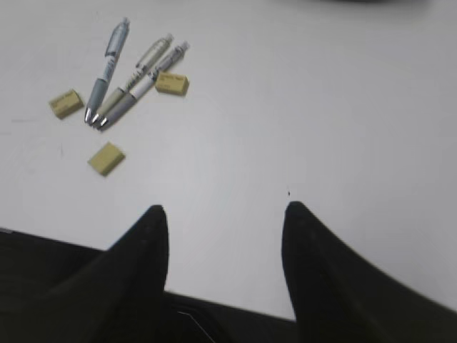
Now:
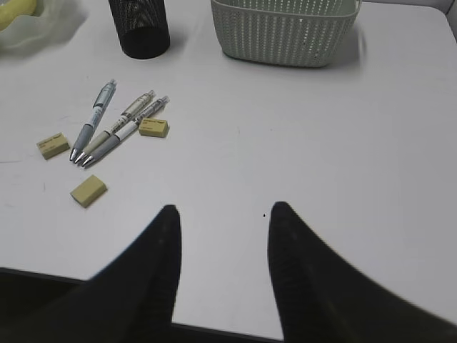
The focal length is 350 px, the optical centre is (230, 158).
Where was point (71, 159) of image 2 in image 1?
[85, 120]
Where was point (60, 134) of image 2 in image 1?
[72, 91]
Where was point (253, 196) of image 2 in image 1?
[278, 172]
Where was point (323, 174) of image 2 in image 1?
[357, 149]
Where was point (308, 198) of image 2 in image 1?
[338, 178]
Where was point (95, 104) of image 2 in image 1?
[107, 52]
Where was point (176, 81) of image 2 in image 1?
[196, 20]
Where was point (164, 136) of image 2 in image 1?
[184, 94]
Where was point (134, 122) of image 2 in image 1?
[150, 77]
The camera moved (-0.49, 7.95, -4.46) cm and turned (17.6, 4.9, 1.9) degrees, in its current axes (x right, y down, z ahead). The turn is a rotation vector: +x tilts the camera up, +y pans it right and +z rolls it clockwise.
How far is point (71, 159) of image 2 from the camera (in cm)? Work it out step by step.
Match in image 1: (85, 120)
Lens distortion: small
Without the rotation = (85, 120) rotated by (-17.6, -4.9, -1.9) degrees = (46, 235)
Parallax in y = 235 - 159 = 76 px
Pixels from centre = 235 - 158 = 77 px
Depth = (focal length · move down - pixels from centre · move ahead) / parallax = (350 · 7.95 - 77 · (-4.46)) / 76 = (2782.5 - (-343.42)) / 76 = 3125.92 / 76 = 41.1 cm
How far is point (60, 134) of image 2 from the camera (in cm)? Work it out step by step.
Match in image 1: (72, 91)
Lens distortion: small
Without the rotation = (72, 91) rotated by (-17.6, -4.9, -1.9) degrees = (36, 205)
Parallax in y = 205 - 134 = 71 px
Pixels from centre = 205 - 158 = 47 px
Depth = (focal length · move down - pixels from centre · move ahead) / parallax = (350 · 7.95 - 47 · (-4.46)) / 71 = (2782.5 - (-209.62)) / 71 = 2992.12 / 71 = 42.1 cm
